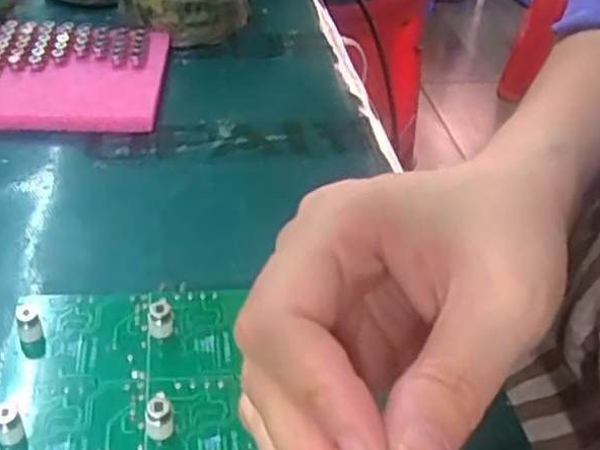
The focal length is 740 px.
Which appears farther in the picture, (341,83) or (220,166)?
(341,83)

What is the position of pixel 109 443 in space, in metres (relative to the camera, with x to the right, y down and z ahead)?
(-0.066, 0.075, 0.252)

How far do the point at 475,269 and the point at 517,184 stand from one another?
1.49 inches

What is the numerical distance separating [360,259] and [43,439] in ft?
0.444

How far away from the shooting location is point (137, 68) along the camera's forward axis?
44.5 centimetres

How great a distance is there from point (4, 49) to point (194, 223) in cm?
18.5

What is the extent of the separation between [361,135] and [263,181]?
0.071 m

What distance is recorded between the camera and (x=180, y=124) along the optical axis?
0.425 meters

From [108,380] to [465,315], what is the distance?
0.144m

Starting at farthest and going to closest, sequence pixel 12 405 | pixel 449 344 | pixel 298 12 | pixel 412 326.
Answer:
pixel 298 12
pixel 12 405
pixel 412 326
pixel 449 344

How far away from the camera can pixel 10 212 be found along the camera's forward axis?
35.1 cm

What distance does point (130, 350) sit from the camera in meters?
0.284

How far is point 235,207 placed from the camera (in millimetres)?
373

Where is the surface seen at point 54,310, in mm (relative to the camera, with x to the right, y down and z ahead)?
(-100, 35, 295)

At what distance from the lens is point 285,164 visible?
1.332 feet

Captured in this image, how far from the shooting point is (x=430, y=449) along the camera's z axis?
16.4 cm

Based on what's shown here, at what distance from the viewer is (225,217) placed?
1.204 ft

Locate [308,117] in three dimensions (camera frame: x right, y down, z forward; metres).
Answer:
(0.004, -0.064, 0.439)

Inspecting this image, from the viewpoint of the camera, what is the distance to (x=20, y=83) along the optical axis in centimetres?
42.2

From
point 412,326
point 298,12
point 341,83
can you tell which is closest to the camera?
point 412,326

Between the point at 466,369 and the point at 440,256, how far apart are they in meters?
0.031

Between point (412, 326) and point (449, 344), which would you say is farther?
point (412, 326)

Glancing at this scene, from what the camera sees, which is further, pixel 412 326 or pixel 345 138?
pixel 345 138
